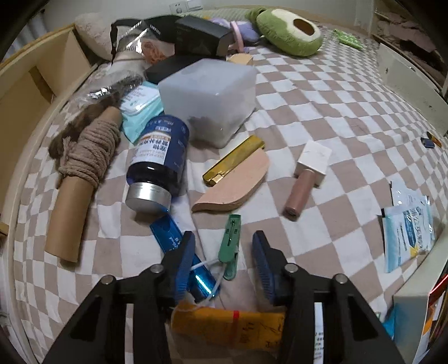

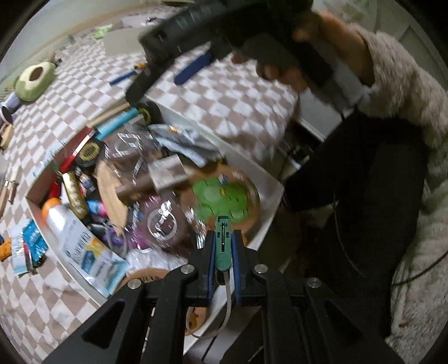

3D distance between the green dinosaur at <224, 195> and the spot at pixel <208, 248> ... 0.11m
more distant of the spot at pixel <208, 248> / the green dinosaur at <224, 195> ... the green dinosaur at <224, 195>
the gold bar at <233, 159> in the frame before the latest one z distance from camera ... 0.17m
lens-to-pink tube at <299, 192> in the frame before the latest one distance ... 0.14m
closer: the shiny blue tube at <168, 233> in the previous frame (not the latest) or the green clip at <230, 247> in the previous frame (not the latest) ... the green clip
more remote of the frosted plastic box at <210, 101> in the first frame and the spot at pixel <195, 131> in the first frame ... the spot at pixel <195, 131> in the first frame
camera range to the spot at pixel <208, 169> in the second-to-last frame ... 0.17m
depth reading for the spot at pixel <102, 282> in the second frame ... 0.15m
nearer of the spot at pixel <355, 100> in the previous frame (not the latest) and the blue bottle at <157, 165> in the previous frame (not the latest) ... the blue bottle at <157, 165> in the previous frame (not the latest)
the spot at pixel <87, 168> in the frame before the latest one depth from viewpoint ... 0.14m
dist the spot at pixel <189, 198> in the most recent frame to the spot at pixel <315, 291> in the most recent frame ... 0.17m
